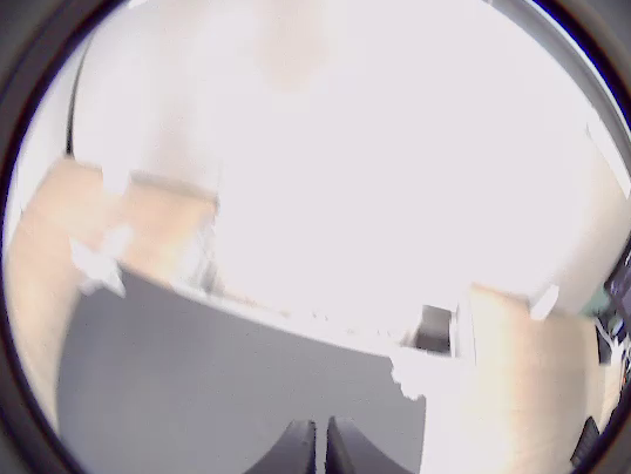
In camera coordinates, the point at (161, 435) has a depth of 0.190 meters.
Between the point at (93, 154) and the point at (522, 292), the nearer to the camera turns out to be the point at (93, 154).
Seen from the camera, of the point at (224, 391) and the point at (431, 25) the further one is the point at (224, 391).
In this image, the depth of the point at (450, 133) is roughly 0.274 meters.
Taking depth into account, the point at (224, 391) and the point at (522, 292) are 0.427 meters apart.
